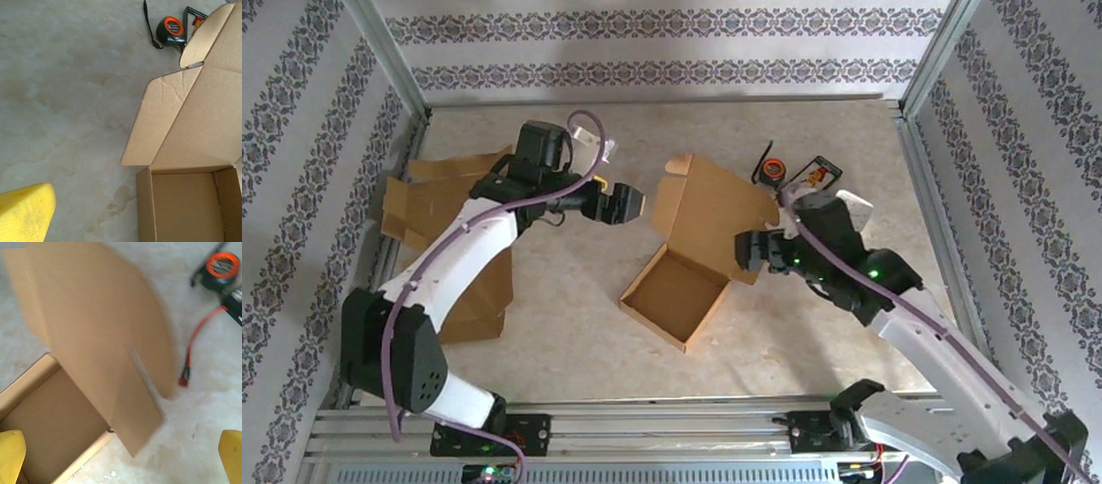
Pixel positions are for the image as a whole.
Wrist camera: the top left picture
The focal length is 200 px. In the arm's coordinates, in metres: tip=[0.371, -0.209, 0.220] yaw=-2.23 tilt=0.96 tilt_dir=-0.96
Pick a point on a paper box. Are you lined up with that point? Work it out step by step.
Paper box: at (220, 116)
Spot straight below the gripper: (92, 208)
Gap right in the image: about 0.108 m
Gap up in the image: about 0.094 m
Image right, in the arm's axes = (cos(yaw), sin(yaw)) = (cos(-2.23), sin(-2.23)) = (-0.612, -0.790)
Image up, in the arm's axes = (-sin(yaw), cos(yaw)) = (0.790, -0.612)
Move = gap right * image right + gap up * image up = 0.108 * (-0.612, -0.790) + 0.094 * (0.790, -0.612) = (0.008, -0.143) m
Target = tip + move = (0.371, -0.209) + (0.008, -0.143) = (0.379, -0.352) m
Length of the move = sqrt(0.008^2 + (-0.143)^2) = 0.143 m
Lined up (within 0.02 m)? 0.143 >= 0.02, so no
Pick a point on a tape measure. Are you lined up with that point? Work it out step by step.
Tape measure: at (171, 29)
Spot straight below the gripper: (92, 208)
Gap right in the image: about 0.104 m
Gap up in the image: about 0.333 m
Image right, in the arm's axes = (cos(yaw), sin(yaw)) = (cos(-2.23), sin(-2.23)) = (-0.612, -0.790)
Image up, in the arm's axes = (-sin(yaw), cos(yaw)) = (0.790, -0.612)
Move = gap right * image right + gap up * image up = 0.104 * (-0.612, -0.790) + 0.333 * (0.790, -0.612) = (0.199, -0.286) m
Target = tip + move = (0.371, -0.209) + (0.199, -0.286) = (0.570, -0.495) m
Length of the move = sqrt(0.199^2 + (-0.286)^2) = 0.348 m
Lined up (within 0.02 m)? 0.348 >= 0.02, so no
